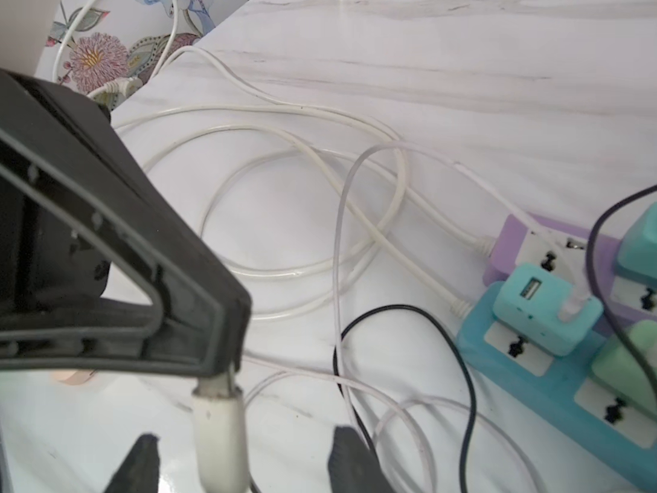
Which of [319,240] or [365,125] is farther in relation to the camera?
[365,125]

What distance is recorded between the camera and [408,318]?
0.33m

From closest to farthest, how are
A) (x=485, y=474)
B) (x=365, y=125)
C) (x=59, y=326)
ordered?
(x=59, y=326) → (x=485, y=474) → (x=365, y=125)

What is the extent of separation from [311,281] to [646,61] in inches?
13.03

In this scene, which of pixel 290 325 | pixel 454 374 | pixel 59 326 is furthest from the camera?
pixel 290 325

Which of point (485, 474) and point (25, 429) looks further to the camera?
point (25, 429)

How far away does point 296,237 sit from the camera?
1.225ft

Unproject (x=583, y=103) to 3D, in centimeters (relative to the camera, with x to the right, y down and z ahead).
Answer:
(20.7, -11.4, 39.7)

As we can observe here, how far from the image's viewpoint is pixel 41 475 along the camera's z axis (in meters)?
0.30

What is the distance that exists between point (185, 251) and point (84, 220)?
2.0 cm

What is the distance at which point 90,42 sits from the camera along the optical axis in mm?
509

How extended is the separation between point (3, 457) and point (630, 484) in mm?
449

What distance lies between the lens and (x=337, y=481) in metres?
0.10

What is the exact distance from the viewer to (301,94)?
1.521ft

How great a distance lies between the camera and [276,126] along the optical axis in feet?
1.46

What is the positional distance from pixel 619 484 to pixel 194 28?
2.202ft

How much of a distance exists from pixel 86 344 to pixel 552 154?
38.8cm

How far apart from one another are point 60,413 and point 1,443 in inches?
2.48

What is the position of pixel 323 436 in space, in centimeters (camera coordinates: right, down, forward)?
(-0.7, 12.3, 29.4)

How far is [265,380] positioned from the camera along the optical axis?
316mm

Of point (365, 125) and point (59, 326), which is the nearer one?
point (59, 326)

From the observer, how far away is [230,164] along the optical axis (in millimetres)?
430

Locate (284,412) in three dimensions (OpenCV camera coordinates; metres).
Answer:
(-0.036, 0.114, 0.303)
